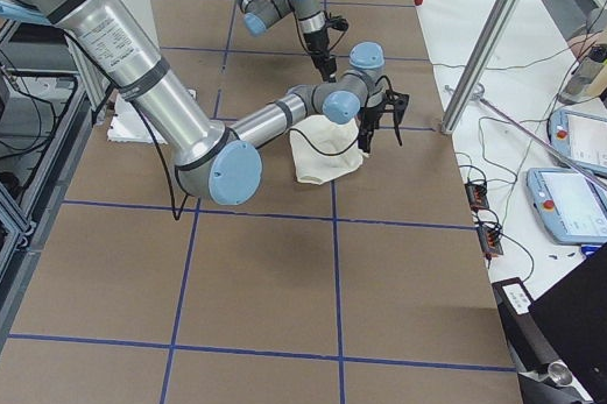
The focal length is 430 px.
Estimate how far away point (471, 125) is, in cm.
162.2
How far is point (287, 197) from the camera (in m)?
1.286
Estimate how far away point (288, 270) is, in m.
1.141
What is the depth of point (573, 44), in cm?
191.0
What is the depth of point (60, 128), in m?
2.470
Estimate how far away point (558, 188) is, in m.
1.412
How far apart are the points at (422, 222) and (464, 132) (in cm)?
57.6
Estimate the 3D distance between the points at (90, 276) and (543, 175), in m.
1.464
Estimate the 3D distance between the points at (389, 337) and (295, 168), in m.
0.573
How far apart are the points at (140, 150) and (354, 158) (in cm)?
67.4
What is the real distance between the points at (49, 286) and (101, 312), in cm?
16.5
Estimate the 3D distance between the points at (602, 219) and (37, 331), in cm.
167.2
